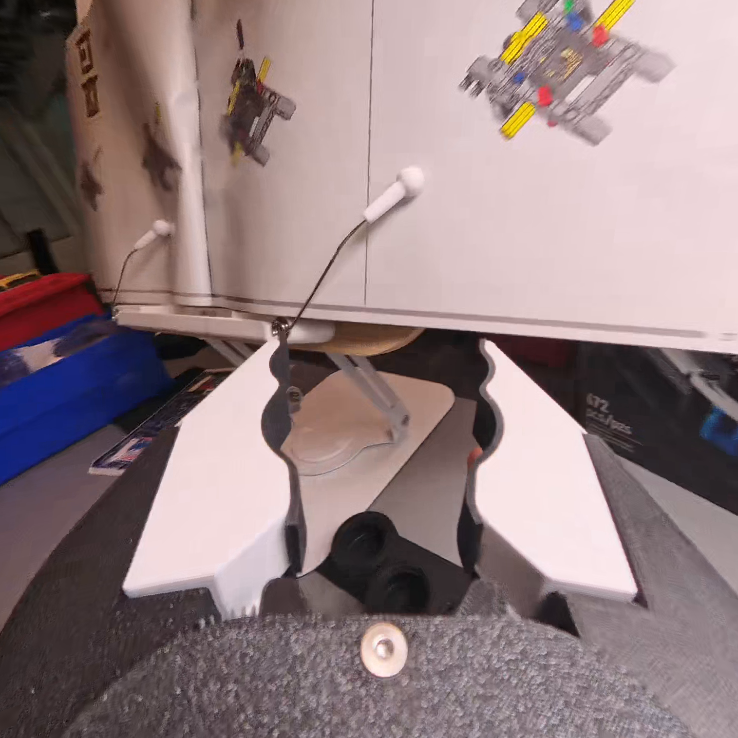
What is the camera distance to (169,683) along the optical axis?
47 millimetres

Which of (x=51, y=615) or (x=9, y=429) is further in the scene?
(x=9, y=429)

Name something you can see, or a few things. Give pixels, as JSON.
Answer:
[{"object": "wire page holders", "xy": [392, 193]}]

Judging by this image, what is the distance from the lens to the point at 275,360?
0.387 ft

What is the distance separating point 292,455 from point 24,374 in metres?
0.487

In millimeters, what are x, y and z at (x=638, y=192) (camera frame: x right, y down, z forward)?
(85, -56, 121)

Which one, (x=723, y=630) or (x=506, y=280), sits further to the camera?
(x=506, y=280)

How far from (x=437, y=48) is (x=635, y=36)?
0.062 m

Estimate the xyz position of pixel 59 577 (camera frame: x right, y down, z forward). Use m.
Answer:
(-0.048, 0.032, 0.063)

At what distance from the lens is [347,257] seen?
0.166 m

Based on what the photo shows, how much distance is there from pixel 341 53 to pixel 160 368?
0.501 metres

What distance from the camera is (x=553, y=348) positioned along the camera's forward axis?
1.133 ft

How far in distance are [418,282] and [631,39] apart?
0.096 meters

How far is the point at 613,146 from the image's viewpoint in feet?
0.400

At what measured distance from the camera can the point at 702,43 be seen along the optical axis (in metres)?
0.109

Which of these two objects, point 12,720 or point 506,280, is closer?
point 12,720

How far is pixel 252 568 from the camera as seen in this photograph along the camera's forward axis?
6.6 cm

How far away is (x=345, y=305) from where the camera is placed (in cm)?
17.0
